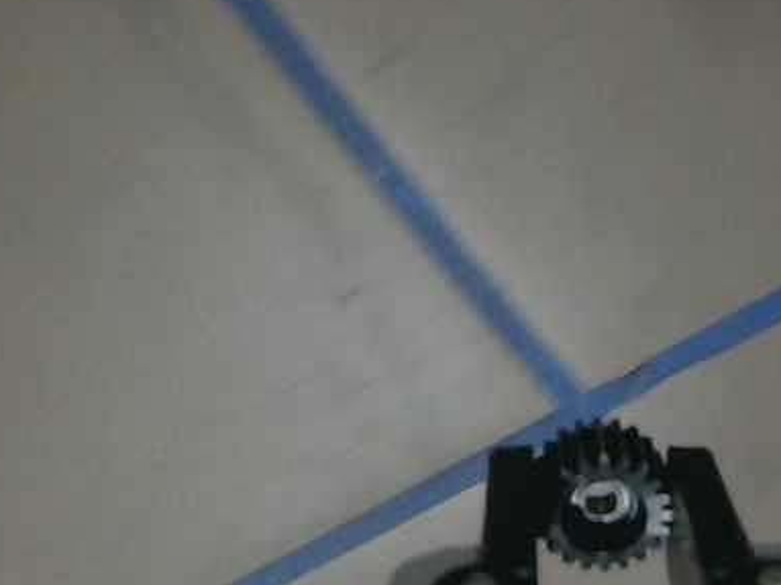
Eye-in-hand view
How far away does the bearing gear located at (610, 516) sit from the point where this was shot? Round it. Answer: 6 inches
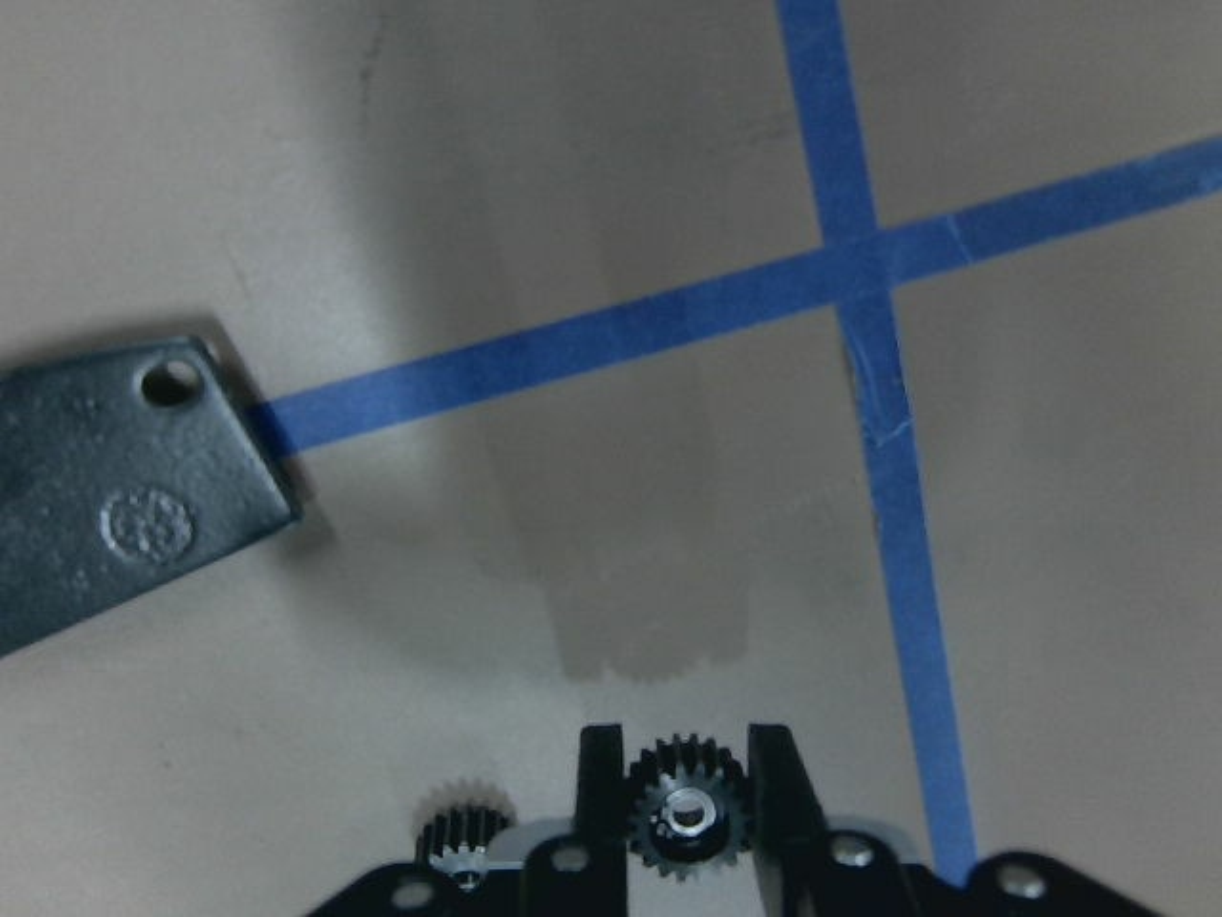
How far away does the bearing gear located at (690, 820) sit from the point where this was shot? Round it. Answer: 5 inches
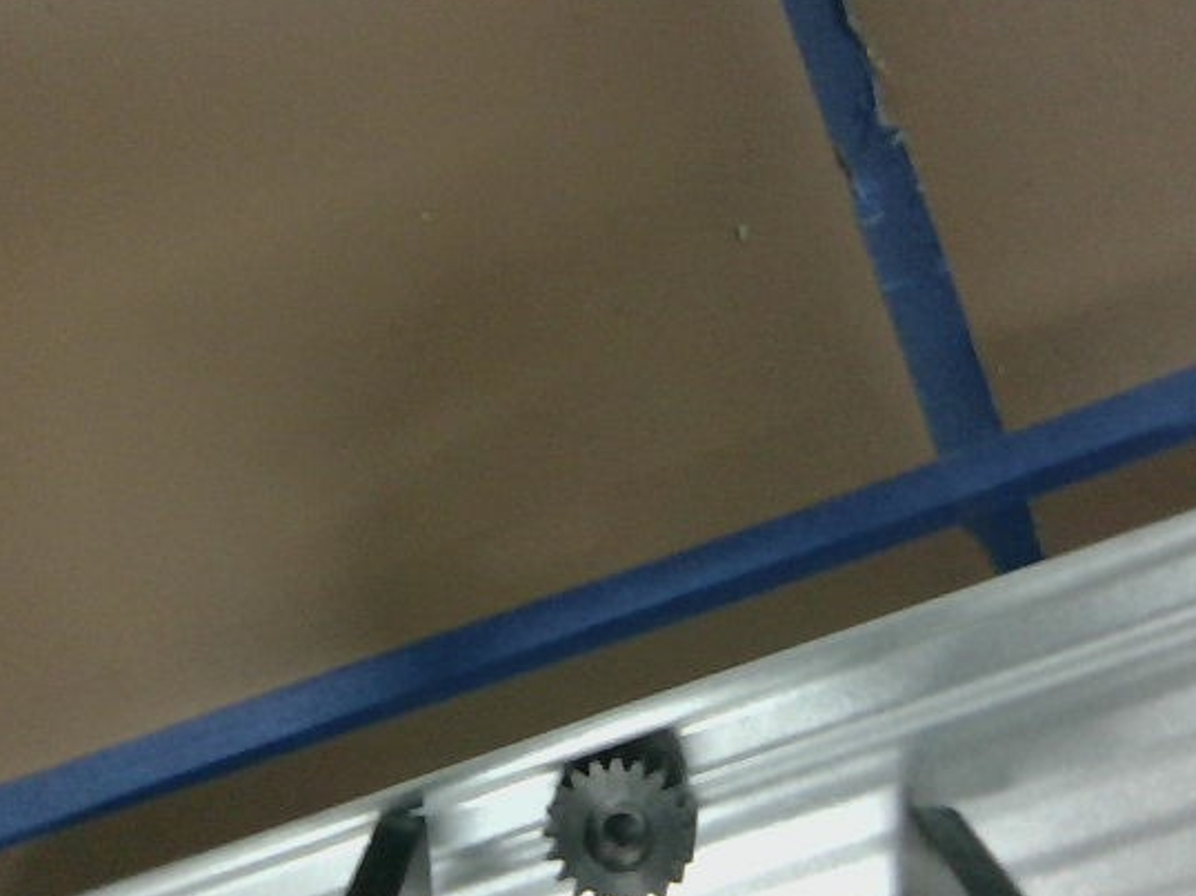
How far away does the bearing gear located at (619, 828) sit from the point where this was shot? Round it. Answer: 6 inches
